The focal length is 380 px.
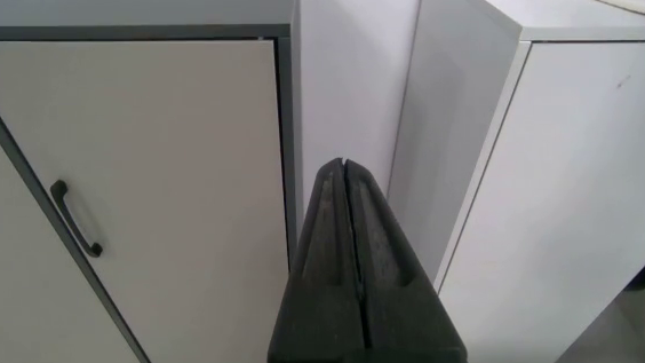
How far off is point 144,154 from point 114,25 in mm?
111

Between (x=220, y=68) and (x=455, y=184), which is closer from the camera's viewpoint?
(x=220, y=68)

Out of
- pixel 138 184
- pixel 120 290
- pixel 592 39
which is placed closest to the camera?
pixel 592 39

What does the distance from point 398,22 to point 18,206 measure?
51.5 centimetres

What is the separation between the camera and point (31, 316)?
53.4 cm

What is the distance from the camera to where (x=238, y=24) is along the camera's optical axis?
0.266 m

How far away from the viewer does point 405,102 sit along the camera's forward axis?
0.607 metres

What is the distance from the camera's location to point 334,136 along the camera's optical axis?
670mm

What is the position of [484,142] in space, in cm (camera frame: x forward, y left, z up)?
(33.2, -13.9, 3.3)

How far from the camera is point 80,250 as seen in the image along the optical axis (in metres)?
0.428

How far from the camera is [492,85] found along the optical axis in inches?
12.49

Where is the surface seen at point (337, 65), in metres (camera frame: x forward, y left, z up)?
(0.582, -0.022, 0.175)

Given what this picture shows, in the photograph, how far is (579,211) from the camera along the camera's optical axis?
0.393 m

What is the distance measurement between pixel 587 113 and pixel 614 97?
0.021 meters

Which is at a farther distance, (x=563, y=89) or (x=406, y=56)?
(x=406, y=56)

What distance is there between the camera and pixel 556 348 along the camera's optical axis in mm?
621

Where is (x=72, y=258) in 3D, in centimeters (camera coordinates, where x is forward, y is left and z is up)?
(43.8, 29.5, -9.0)

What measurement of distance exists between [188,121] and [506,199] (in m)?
0.305

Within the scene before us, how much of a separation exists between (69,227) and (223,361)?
354 millimetres

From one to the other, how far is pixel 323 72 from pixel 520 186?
33.9cm

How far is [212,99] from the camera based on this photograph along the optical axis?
0.299 metres

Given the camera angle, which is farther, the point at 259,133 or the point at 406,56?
the point at 406,56

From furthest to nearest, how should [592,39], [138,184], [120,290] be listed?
[120,290] > [138,184] > [592,39]
